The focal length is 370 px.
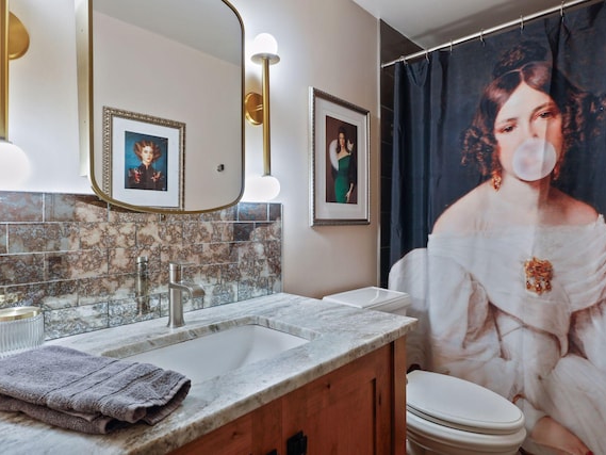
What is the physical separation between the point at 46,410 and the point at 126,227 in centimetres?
58

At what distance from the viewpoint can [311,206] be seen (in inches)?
66.8

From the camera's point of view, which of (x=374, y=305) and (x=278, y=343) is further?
(x=374, y=305)

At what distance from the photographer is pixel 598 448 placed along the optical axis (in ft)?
5.17

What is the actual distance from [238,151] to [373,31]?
1329 millimetres

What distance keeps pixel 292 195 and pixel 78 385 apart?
1.15 metres

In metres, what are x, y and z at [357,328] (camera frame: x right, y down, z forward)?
(0.15, 0.28, 1.04)

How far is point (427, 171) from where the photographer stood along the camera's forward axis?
2036 millimetres

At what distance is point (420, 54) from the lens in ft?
6.58

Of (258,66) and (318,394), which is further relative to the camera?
(258,66)

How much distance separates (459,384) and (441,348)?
0.33 m

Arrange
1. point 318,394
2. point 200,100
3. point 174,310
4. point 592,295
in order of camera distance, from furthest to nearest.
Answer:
point 592,295
point 200,100
point 174,310
point 318,394

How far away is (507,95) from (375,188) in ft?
2.51

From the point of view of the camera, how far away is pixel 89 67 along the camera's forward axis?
0.95 meters

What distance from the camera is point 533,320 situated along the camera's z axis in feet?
5.56

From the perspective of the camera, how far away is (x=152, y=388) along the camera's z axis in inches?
23.5

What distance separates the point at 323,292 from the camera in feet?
5.84

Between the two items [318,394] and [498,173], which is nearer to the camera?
[318,394]

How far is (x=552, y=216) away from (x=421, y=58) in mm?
1143

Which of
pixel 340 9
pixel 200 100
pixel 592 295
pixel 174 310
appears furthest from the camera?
pixel 340 9

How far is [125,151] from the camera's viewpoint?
1.04 metres

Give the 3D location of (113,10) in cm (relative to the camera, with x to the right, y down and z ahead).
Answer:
(-53, -60, 101)

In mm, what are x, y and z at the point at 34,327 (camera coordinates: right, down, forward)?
(-591, 220, 798)
